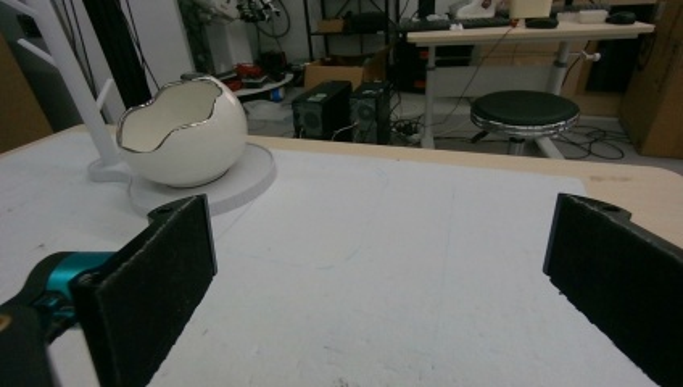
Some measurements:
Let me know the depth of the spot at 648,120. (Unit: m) 1.631 m
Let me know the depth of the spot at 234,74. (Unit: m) 3.027 m
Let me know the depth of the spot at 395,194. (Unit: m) 0.362 m
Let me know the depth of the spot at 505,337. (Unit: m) 0.216 m
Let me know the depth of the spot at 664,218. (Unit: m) 0.312 m
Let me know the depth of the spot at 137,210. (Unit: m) 0.364 m
